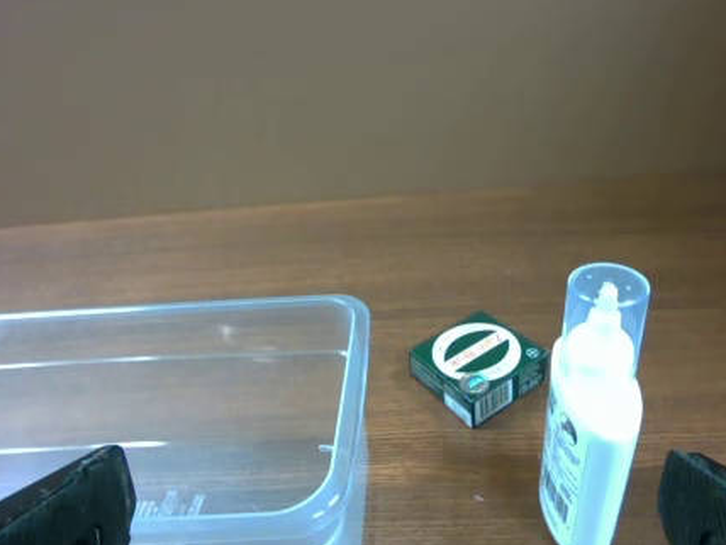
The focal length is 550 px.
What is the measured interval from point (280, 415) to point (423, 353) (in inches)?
3.91

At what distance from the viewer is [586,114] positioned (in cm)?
55.4

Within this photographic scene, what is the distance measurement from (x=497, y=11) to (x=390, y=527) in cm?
45.3

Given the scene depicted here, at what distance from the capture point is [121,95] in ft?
1.90

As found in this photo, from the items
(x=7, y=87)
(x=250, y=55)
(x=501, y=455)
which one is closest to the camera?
(x=501, y=455)

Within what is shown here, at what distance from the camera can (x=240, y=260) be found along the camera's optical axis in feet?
1.76

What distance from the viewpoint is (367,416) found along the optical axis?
0.34m

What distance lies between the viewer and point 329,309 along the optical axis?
0.920 feet

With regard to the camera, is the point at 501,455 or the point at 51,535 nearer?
the point at 51,535

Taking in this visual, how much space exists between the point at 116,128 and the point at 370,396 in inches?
16.63

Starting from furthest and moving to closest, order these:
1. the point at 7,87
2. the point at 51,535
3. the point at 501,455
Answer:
1. the point at 7,87
2. the point at 501,455
3. the point at 51,535

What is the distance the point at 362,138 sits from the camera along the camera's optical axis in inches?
22.99

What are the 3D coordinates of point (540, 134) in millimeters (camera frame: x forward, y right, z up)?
(568, 188, 145)

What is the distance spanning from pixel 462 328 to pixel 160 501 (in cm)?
20.6

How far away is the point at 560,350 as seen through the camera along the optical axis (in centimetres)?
22.1

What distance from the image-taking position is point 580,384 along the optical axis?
20.9 centimetres

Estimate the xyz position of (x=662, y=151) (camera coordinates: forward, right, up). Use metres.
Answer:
(0.568, 0.325, 0.131)

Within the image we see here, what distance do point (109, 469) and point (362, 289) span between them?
0.38m

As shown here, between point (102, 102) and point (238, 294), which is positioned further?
point (102, 102)

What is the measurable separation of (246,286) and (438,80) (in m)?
0.27

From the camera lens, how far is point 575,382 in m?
0.21

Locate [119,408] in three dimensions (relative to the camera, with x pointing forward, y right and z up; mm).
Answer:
(385, -163, -92)

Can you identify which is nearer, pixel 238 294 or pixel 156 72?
pixel 238 294
